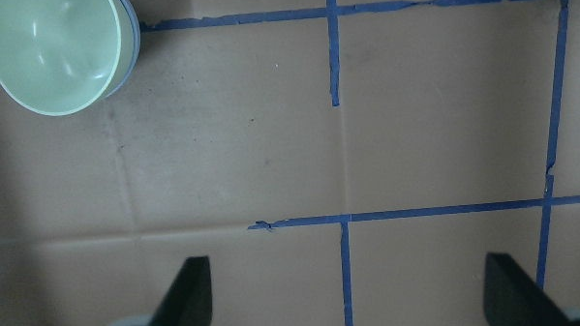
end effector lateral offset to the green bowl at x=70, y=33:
left: 255 millimeters
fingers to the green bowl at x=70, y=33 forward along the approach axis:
299 millimeters
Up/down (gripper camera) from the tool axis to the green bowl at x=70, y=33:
up
